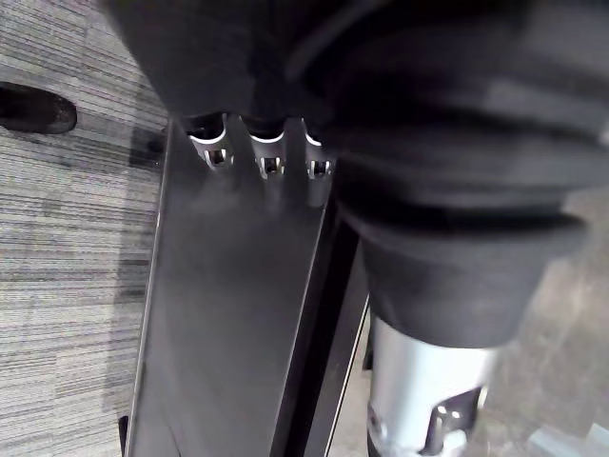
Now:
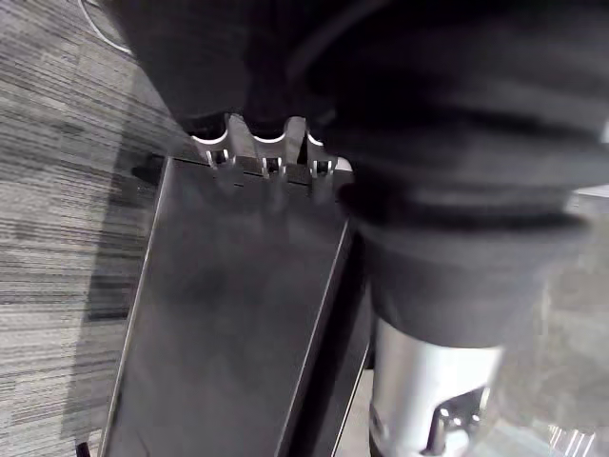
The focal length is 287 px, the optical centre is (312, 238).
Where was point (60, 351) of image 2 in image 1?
[96, 327]
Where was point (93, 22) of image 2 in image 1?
out of view
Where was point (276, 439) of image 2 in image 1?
[277, 393]
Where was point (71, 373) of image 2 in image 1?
[109, 349]
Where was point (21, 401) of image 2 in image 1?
[62, 375]
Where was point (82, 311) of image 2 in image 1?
[113, 288]
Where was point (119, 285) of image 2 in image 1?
[145, 262]
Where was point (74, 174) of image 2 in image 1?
[93, 151]
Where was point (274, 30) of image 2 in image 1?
on the gripper
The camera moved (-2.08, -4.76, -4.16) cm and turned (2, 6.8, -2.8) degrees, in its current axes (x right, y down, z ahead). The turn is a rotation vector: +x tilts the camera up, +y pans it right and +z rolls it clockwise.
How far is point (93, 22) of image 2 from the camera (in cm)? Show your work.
Same point in image 1: out of view, so can't triangulate
Depth ~ 48.1 cm
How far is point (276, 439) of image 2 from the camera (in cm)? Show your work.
Same point in image 1: (277, 393)
Lens distortion: small
With the camera's turn undone = (277, 393) rotated by (-2, -6.8, 2.8) degrees = (232, 407)
Shift in x = 232 - 276 = -44 px
Pixels from centre = 232 - 312 = -80 px
Depth = (focal length * move right - pixels from centre * move ahead) / shift = (287 * (-2.08) - (-80) * (-4.16)) / (-44) = (-596.96 - 332.8) / (-44) = -929.76 / (-44) = 21.1 cm
